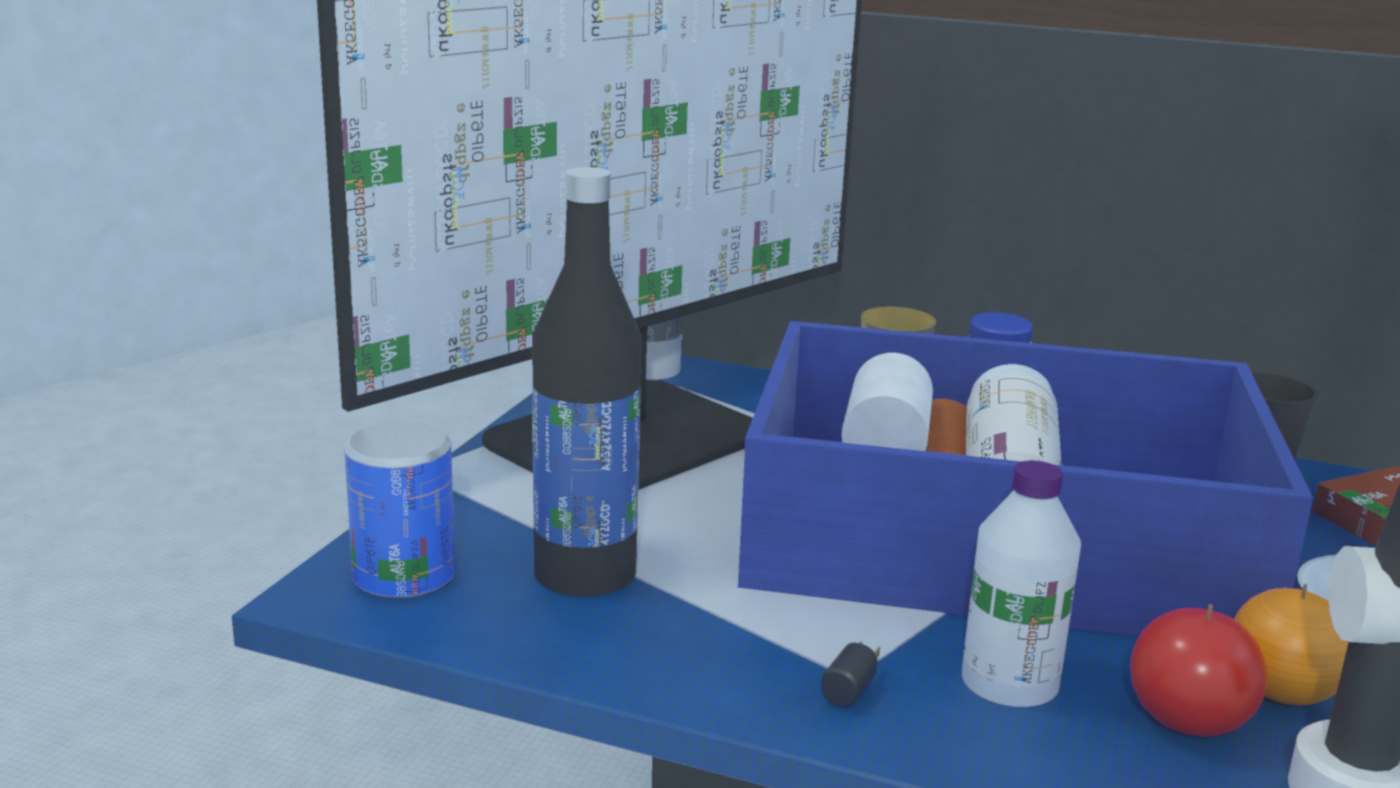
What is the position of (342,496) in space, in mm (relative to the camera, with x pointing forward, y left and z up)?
(2877, 715, -205)

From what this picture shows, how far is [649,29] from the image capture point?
1165 mm

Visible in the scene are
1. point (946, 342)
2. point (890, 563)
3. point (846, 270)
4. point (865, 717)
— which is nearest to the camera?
point (865, 717)

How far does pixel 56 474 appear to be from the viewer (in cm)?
292.3

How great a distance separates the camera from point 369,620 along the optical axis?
0.997 m

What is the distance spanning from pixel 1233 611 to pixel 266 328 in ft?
10.339

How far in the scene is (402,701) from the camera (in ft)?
7.312

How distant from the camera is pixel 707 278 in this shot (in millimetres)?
1302

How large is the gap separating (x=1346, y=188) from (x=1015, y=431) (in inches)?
22.44

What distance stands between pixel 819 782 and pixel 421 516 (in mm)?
333

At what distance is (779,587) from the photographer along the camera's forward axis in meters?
1.048

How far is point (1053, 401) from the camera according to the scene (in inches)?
45.34

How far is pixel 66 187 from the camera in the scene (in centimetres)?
325.7

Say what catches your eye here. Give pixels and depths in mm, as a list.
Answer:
- monitor (497, 147): 1091 mm
- mug (889, 404): 1088 mm

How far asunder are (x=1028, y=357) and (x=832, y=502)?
0.945 feet

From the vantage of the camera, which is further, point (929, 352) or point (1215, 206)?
point (1215, 206)

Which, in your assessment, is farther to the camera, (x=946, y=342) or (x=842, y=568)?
(x=946, y=342)

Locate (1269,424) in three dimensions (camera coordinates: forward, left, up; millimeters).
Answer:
(1067, -423, -23)
